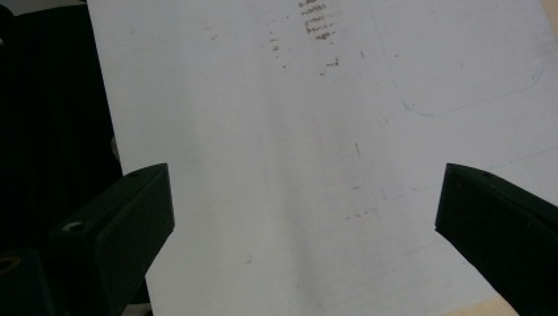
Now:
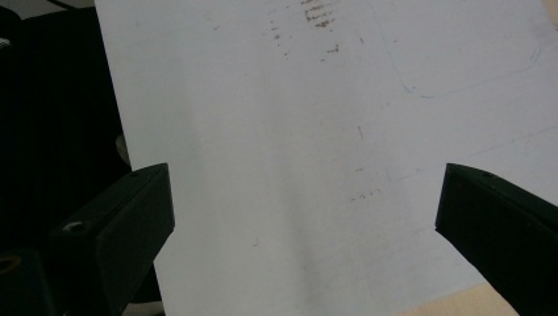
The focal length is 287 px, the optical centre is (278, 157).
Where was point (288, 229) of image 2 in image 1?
[282, 247]
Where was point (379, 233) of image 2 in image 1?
[373, 253]
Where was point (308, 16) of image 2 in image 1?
[308, 27]
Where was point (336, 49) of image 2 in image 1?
[335, 63]
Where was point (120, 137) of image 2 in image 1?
[113, 139]
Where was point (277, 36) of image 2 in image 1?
[275, 47]
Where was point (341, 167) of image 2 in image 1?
[337, 185]
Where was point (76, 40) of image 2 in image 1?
[71, 39]
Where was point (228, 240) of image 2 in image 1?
[221, 256]
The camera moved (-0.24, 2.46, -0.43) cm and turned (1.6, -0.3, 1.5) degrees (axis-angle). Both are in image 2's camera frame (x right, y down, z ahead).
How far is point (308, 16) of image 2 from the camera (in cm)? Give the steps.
Match in image 1: (308, 27)
Lens distortion: small
Without the rotation = (308, 27) rotated by (-1.6, 0.3, -1.5) degrees = (306, 36)
Shift in y = 36 - 16 = 20 px
Pixels from centre = 36 - 157 = -121 px
Depth = (focal length * move down - pixels from centre * move ahead) / shift = (287 * 2.46 - (-121) * (-0.43)) / 20 = (706.02 - 52.03) / 20 = 653.99 / 20 = 32.7 cm
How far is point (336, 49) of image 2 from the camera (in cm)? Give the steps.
Match in image 1: (335, 63)
Lens distortion: small
Without the rotation = (335, 63) rotated by (-1.6, 0.3, -1.5) degrees = (334, 70)
Shift in y = 70 - 49 = 21 px
Pixels from centre = 70 - 157 = -87 px
Depth = (focal length * move down - pixels from centre * move ahead) / shift = (287 * 2.46 - (-87) * (-0.43)) / 21 = (706.02 - 37.41) / 21 = 668.61 / 21 = 31.8 cm
